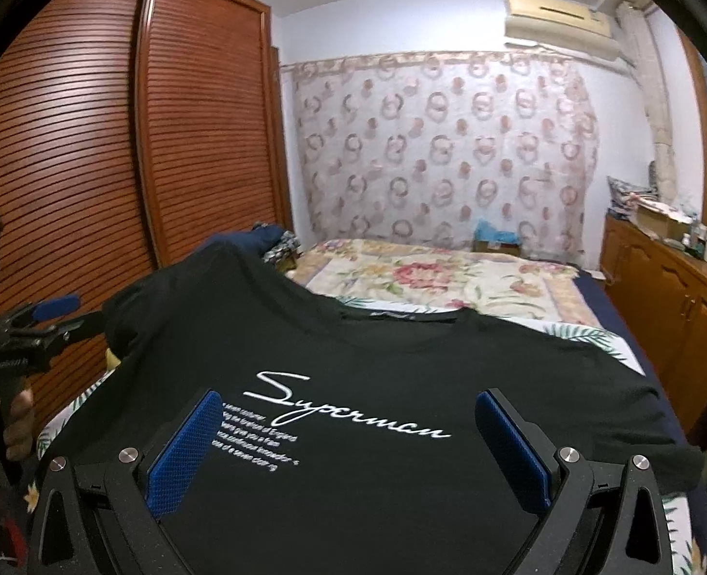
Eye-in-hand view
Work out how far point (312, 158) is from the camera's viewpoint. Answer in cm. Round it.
226 cm
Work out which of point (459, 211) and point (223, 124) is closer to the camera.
point (223, 124)
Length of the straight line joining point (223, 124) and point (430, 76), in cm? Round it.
154 cm
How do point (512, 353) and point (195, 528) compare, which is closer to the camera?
point (195, 528)
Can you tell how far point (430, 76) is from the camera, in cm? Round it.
173 cm
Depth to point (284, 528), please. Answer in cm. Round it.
17 cm
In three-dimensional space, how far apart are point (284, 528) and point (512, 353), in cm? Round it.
32 cm
